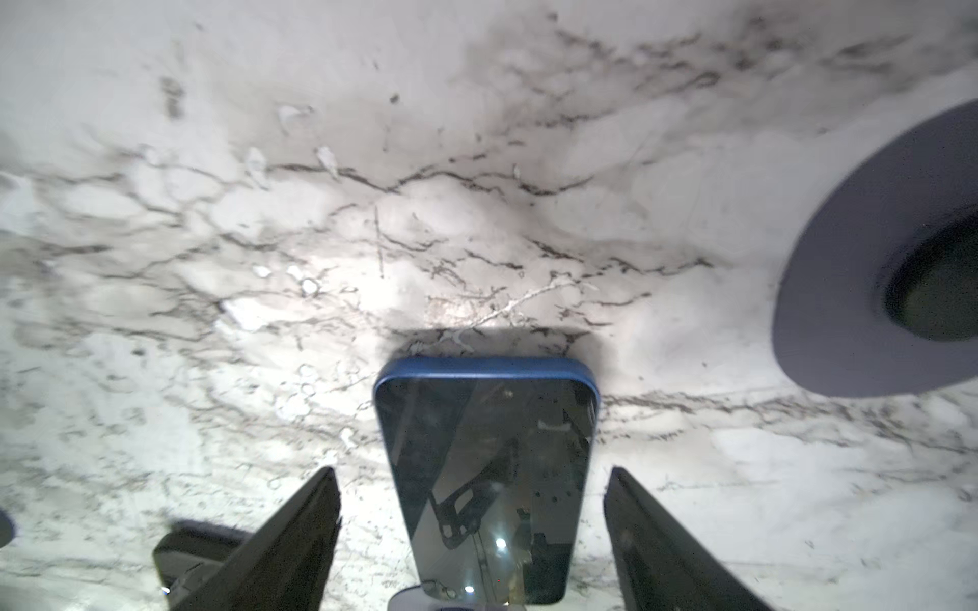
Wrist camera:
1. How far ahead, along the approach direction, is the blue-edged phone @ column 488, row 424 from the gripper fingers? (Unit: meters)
About 0.023 m along the axis.
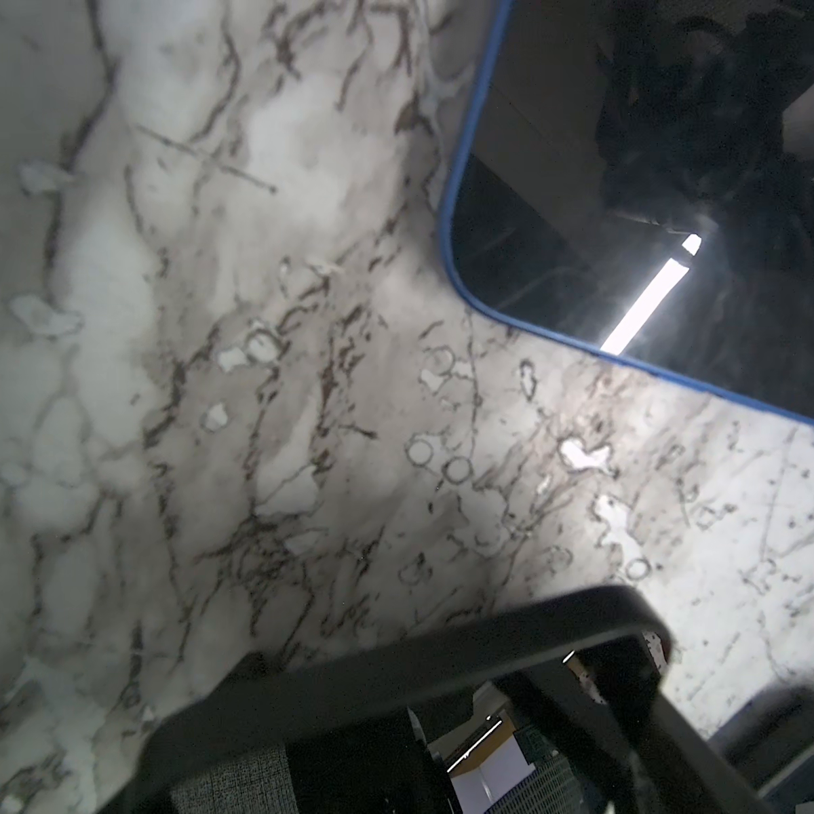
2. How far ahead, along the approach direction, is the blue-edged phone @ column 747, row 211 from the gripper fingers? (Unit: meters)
About 0.009 m along the axis.
